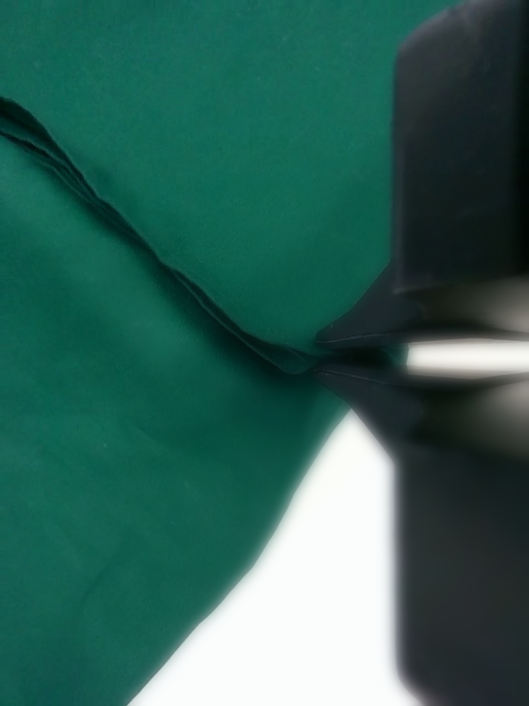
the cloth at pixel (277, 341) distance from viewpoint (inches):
7.0
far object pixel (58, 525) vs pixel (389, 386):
pixel (58, 525)
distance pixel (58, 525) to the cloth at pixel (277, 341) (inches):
4.3
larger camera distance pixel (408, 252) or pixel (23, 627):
pixel (23, 627)
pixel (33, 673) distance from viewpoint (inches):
6.1
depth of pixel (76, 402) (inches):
6.5
